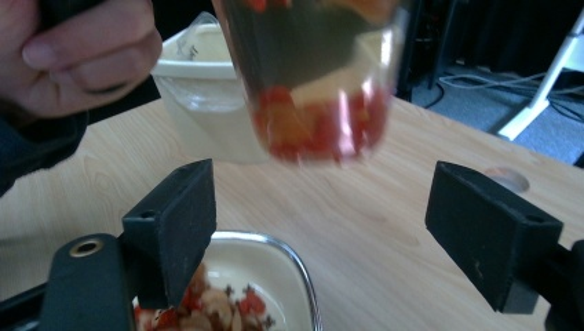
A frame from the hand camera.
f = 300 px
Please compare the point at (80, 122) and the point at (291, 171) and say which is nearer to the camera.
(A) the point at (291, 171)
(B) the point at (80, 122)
(B) the point at (80, 122)
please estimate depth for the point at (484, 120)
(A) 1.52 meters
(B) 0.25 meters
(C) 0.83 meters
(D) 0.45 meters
(A) 1.52 meters
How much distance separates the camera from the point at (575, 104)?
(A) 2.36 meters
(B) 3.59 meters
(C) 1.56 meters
(C) 1.56 meters
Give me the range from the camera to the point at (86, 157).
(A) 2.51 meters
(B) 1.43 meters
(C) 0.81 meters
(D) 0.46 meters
(D) 0.46 meters
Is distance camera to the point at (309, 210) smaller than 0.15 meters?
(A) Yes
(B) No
(B) No
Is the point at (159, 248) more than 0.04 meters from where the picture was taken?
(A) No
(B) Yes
(B) Yes
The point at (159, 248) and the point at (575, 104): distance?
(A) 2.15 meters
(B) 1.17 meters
(A) 2.15 meters
